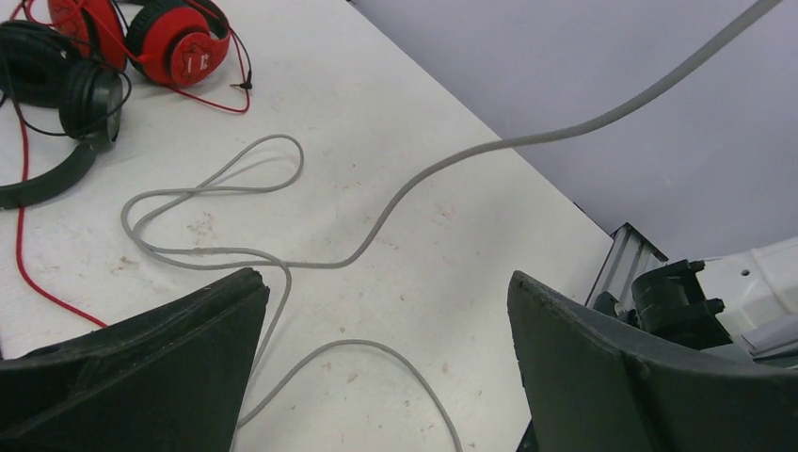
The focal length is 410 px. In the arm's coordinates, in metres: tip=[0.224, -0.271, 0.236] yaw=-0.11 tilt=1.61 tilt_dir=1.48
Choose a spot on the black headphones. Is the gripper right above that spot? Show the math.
Black headphones: at (51, 79)
Where the gripper would land: (262, 433)
Gap right in the picture ≈ -0.253 m
Gap up in the picture ≈ 0.246 m
Picture right, in the arm's axes = (cos(yaw), sin(yaw)) = (cos(-0.11), sin(-0.11)) = (0.994, -0.110)
Picture up, in the arm's axes = (-sin(yaw), cos(yaw)) = (0.110, 0.994)
Move = gap right * picture right + gap up * picture up = -0.253 * (0.994, -0.110) + 0.246 * (0.110, 0.994) = (-0.224, 0.272) m
Target = tip + move = (0.224, -0.271) + (-0.224, 0.272) = (0.000, 0.001) m
Length of the move = sqrt((-0.224)^2 + 0.272^2) = 0.352 m
Lined up (within 0.02 m)? 0.352 >= 0.02, so no
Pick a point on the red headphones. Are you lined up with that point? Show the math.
Red headphones: at (170, 46)
Where the gripper would land: (262, 433)
Gap right in the picture ≈ -0.182 m
Gap up in the picture ≈ 0.320 m
Picture right, in the arm's axes = (cos(yaw), sin(yaw)) = (cos(-0.11), sin(-0.11)) = (0.994, -0.110)
Picture up, in the arm's axes = (-sin(yaw), cos(yaw)) = (0.110, 0.994)
Move = gap right * picture right + gap up * picture up = -0.182 * (0.994, -0.110) + 0.320 * (0.110, 0.994) = (-0.146, 0.338) m
Target = tip + move = (0.224, -0.271) + (-0.146, 0.338) = (0.078, 0.067) m
Length of the move = sqrt((-0.146)^2 + 0.338^2) = 0.368 m
Lined up (within 0.02 m)? 0.368 >= 0.02, so no
